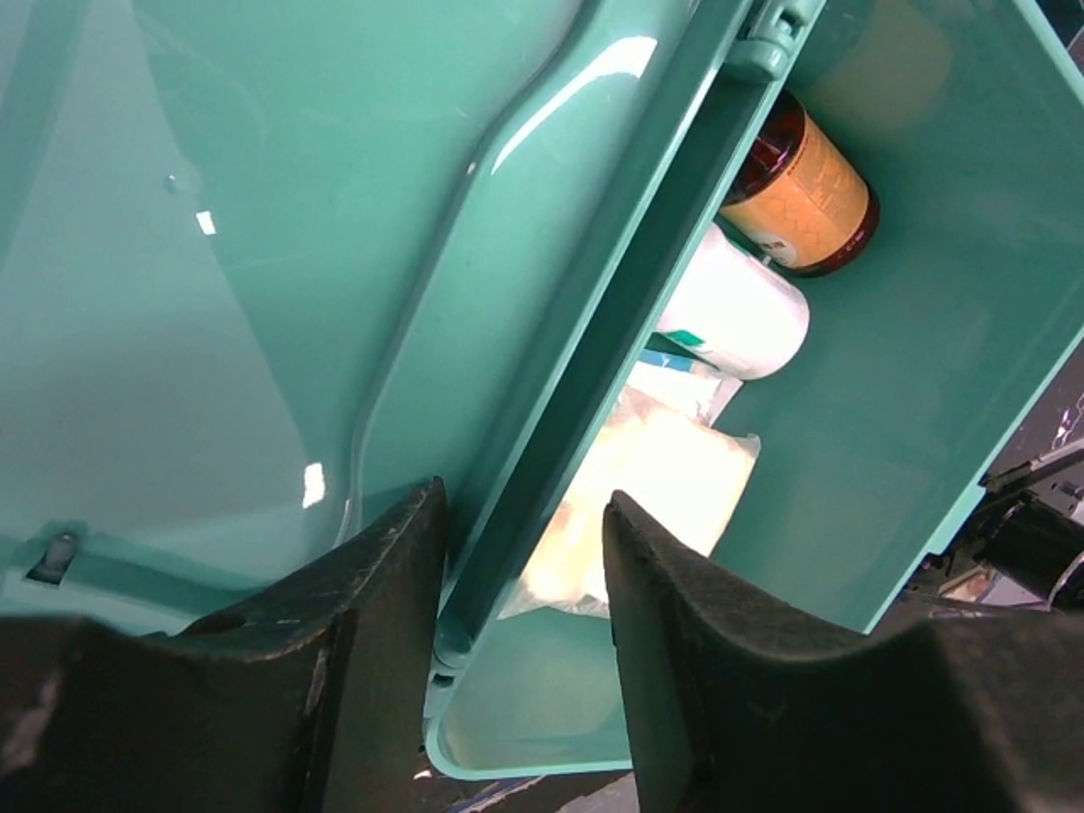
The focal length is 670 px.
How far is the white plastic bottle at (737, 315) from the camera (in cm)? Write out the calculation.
Actual size ~ 4.0 cm
Edge pixels: (710, 361), (767, 266)
Size in pixels = sqrt((767 - 710)**2 + (361 - 266)**2) = 111 px
Depth = focal length * actual size / size in pixels = 670 * 4.0 / 111 = 24.1 cm
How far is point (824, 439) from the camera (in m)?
0.25
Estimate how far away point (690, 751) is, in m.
0.07
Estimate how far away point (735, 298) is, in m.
0.23
